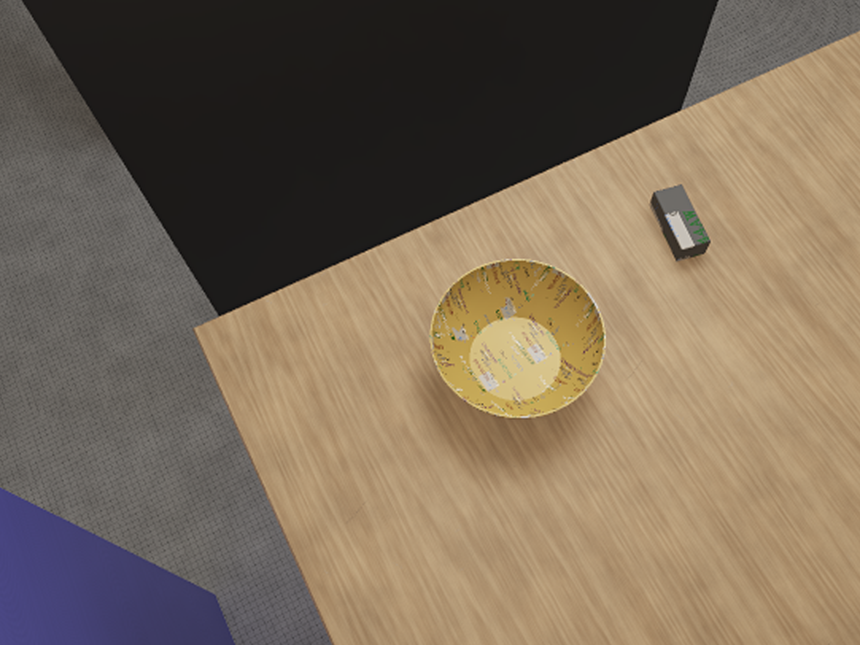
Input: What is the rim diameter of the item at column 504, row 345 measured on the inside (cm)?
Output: roughly 15 centimetres
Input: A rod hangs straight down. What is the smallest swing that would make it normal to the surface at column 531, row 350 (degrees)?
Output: roughly 0 deg
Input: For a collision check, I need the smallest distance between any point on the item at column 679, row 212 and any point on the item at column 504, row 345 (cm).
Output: roughly 12 centimetres
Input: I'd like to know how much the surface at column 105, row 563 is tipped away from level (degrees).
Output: roughly 90 deg
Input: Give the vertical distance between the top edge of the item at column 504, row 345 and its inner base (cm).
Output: roughly 5 centimetres
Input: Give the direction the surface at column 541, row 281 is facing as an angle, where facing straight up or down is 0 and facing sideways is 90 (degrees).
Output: roughly 59 deg
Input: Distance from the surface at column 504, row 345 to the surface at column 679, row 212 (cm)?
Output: roughly 22 centimetres
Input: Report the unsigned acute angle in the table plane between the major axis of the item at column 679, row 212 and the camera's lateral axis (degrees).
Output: roughly 73 deg
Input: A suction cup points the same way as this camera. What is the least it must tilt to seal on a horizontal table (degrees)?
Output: roughly 26 deg
